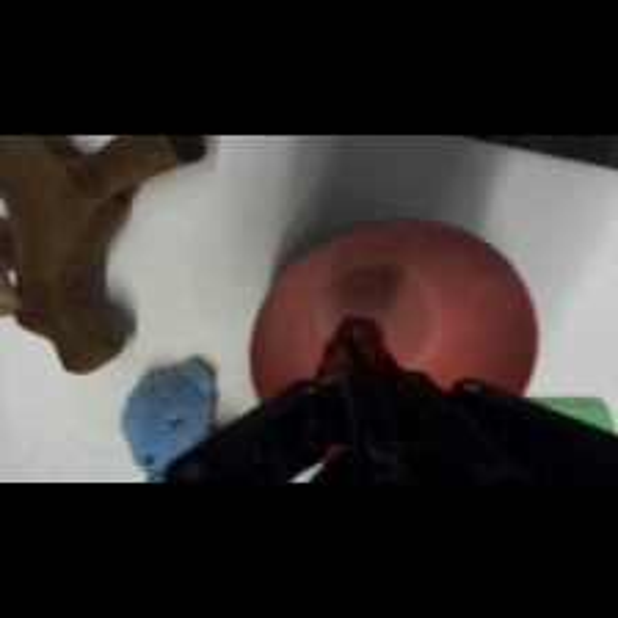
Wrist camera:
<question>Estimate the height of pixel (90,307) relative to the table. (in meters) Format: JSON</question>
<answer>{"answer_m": 0.032}</answer>
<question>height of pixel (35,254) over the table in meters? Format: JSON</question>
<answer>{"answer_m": 0.048}</answer>
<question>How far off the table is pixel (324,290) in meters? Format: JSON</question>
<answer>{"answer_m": 0.000}</answer>
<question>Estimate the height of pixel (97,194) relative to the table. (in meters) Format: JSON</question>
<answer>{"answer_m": 0.042}</answer>
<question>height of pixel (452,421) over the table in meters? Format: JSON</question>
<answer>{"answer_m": 0.167}</answer>
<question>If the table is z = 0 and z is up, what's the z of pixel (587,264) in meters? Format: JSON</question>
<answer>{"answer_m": 0.000}</answer>
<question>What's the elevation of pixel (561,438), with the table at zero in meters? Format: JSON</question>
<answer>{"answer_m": 0.167}</answer>
